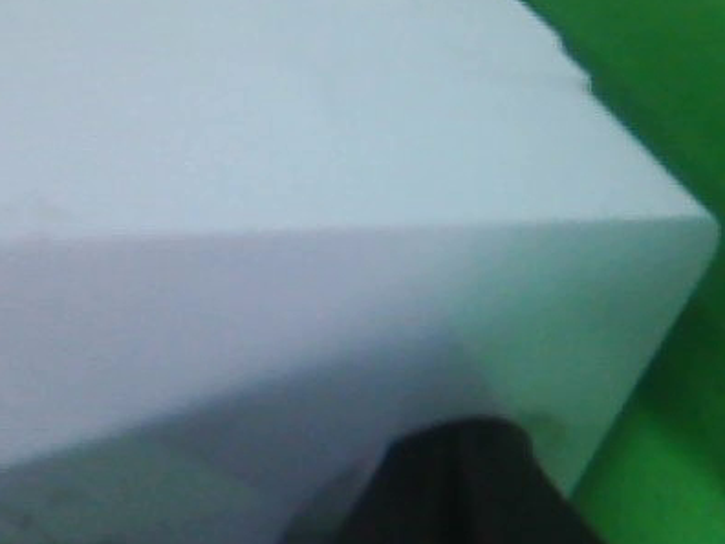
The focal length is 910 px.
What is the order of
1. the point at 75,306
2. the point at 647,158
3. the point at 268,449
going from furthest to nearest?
the point at 647,158 > the point at 268,449 > the point at 75,306

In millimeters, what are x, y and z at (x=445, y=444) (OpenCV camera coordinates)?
(9, 19, 101)

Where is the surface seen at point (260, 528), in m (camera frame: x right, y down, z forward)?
(-0.011, 0.027, 0.102)

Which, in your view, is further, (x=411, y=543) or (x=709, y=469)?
(x=709, y=469)

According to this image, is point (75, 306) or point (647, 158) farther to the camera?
point (647, 158)

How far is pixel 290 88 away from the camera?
97mm

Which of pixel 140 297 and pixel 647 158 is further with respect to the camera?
pixel 647 158

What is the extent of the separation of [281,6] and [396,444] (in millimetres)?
54

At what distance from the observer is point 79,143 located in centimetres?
7.8

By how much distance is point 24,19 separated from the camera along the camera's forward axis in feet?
0.294

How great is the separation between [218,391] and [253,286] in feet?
0.038

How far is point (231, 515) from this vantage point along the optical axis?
3.86 inches

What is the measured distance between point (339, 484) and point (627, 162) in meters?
0.053

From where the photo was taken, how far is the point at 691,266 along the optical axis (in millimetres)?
110

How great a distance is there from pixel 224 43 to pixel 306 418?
41 millimetres

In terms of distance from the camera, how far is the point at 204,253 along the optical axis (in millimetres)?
76

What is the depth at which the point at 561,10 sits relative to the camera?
5.93 inches

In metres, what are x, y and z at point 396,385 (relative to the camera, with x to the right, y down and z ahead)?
(0.004, 0.012, 0.097)

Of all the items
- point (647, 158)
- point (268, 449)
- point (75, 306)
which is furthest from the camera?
point (647, 158)

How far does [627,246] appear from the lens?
4.03 inches

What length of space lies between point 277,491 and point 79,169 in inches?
1.63

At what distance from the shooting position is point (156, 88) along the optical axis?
0.088 meters
